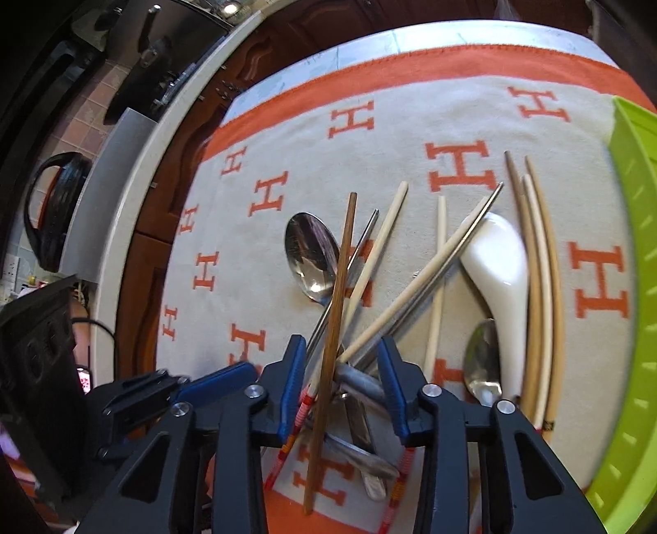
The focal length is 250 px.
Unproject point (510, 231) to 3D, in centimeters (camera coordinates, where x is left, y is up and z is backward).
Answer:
(-9.6, 2.8, -11.5)

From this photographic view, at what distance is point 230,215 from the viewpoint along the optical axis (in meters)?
0.260

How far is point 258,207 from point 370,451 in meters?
0.234

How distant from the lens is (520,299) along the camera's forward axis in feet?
0.339

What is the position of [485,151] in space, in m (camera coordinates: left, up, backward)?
(-0.103, 0.092, -0.139)

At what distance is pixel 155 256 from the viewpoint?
15.21 inches

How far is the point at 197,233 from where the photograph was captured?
293 mm

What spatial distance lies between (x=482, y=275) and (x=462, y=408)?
2.82 inches

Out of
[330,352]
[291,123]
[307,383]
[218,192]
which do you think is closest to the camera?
[330,352]

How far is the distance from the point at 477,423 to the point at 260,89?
521 mm

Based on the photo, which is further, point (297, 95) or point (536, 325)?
point (297, 95)

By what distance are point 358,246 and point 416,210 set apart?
46mm

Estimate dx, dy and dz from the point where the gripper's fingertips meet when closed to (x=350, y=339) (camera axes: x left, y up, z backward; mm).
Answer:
(-6, 0, -32)

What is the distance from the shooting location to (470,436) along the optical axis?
6.7 centimetres

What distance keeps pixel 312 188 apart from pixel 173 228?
0.376m

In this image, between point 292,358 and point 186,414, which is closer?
point 186,414

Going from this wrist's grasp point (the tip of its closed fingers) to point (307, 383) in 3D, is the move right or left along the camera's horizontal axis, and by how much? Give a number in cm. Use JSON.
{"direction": "left", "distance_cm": 2.4}

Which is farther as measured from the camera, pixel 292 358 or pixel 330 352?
pixel 330 352

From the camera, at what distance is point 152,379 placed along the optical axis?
5.04 inches

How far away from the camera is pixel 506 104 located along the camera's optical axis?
13.3 cm

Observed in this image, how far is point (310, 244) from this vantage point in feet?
0.546

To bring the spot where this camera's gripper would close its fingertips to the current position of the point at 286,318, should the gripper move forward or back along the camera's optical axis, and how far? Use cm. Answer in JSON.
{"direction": "forward", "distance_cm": 6.1}

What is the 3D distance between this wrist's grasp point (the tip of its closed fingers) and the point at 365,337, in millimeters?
25

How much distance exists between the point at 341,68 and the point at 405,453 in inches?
15.94

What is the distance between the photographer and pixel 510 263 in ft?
0.351

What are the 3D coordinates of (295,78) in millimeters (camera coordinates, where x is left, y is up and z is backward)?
(67, 314, -289)

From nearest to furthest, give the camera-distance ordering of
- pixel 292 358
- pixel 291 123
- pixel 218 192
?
pixel 292 358, pixel 291 123, pixel 218 192
